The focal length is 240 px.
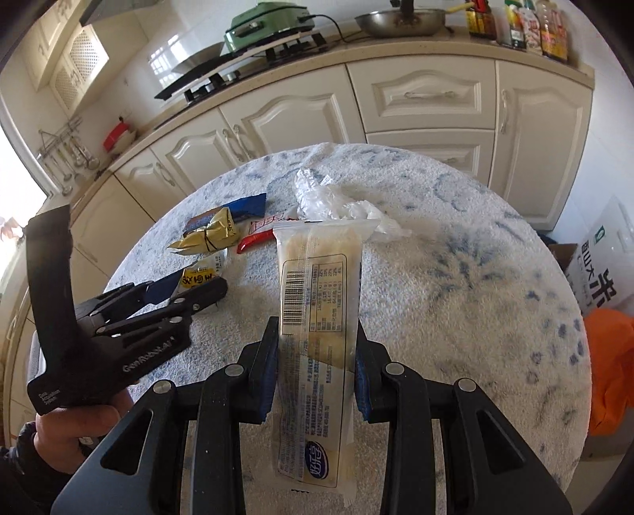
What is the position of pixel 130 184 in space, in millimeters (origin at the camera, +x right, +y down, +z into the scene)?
(-920, -390, 959)

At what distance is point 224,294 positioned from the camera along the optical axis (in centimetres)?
18.6

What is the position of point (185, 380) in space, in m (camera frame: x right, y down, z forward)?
(-0.098, 0.094, 0.157)

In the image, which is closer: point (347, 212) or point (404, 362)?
point (404, 362)

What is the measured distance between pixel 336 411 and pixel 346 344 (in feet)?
0.09

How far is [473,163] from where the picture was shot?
0.59 meters

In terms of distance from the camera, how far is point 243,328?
16.9cm

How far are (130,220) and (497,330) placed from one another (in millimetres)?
1455

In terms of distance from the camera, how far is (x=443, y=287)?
0.447 ft

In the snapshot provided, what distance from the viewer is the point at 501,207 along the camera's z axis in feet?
0.49

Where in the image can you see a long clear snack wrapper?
(317, 300)

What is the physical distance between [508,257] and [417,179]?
4.25 inches

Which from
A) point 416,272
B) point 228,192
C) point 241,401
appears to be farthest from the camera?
point 228,192

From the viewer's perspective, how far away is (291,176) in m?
0.26

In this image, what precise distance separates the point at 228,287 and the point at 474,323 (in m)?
0.18

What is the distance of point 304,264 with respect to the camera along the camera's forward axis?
4.23 inches

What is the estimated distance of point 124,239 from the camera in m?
1.02
